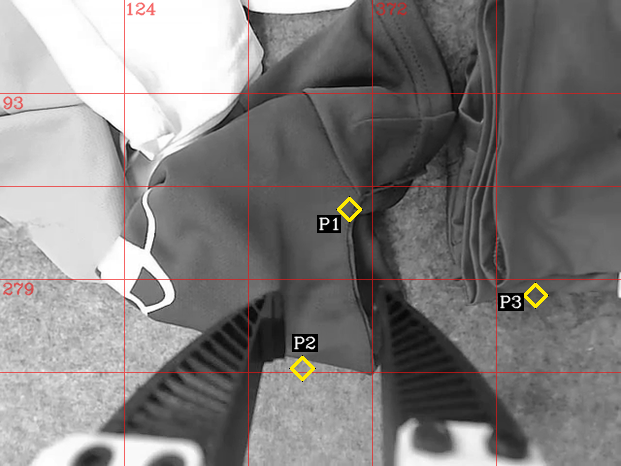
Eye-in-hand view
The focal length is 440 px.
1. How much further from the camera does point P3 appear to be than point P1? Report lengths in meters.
0.047 m
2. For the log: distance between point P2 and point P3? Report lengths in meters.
0.140 m
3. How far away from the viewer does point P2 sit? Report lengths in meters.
0.262 m
